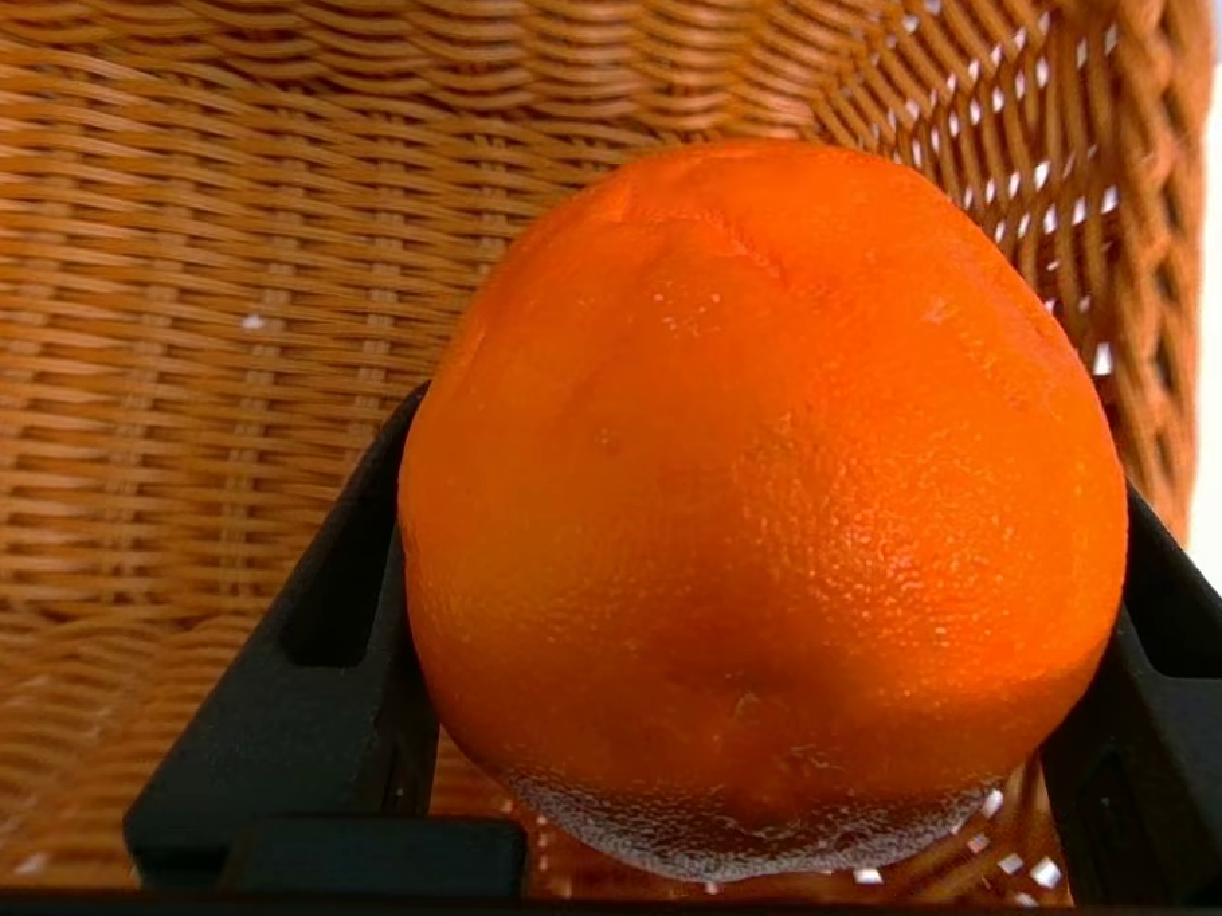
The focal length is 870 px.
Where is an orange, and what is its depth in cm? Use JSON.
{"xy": [766, 494], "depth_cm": 6.5}
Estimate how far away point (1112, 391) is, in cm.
13.3
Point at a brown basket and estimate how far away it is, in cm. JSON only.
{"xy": [169, 168], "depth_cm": 18.6}
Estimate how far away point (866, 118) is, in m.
0.18
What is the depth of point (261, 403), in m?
0.19
